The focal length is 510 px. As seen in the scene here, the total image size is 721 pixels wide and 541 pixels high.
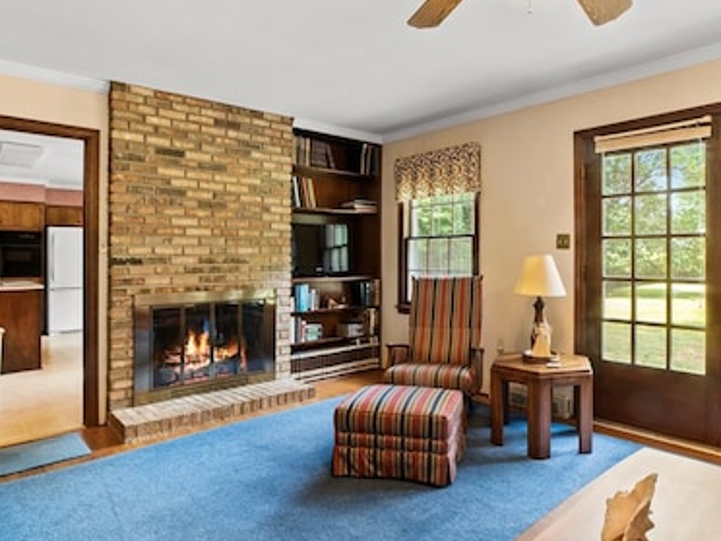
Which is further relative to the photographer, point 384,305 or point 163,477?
point 384,305

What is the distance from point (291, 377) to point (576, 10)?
12.3 feet

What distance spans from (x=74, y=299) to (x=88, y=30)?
22.0 feet

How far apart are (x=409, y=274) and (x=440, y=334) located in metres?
1.42

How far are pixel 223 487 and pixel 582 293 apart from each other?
2593 mm

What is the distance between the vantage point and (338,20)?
2.66 m

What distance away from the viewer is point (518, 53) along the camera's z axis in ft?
9.82

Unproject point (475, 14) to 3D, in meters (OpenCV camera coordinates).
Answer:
(0.62, -1.35, 2.52)

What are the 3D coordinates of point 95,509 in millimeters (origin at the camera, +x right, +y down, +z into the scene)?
(-1248, 1142, 2720)

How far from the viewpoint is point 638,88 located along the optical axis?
313 cm

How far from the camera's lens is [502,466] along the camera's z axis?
292cm

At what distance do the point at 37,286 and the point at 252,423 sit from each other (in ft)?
11.6

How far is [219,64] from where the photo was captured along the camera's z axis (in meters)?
3.43

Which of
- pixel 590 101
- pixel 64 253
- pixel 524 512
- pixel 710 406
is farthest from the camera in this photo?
pixel 64 253

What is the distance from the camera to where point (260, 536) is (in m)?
2.37

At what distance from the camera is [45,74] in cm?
364

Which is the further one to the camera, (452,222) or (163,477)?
(452,222)

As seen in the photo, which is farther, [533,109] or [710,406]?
[533,109]

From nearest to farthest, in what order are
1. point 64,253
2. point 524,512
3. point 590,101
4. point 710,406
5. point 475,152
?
point 524,512 → point 710,406 → point 590,101 → point 475,152 → point 64,253

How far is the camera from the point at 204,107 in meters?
4.22

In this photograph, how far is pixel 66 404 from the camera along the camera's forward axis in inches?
182

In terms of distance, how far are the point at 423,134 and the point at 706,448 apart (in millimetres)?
3429

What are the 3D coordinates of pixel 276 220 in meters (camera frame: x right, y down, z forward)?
(-0.72, -0.47, 4.68)
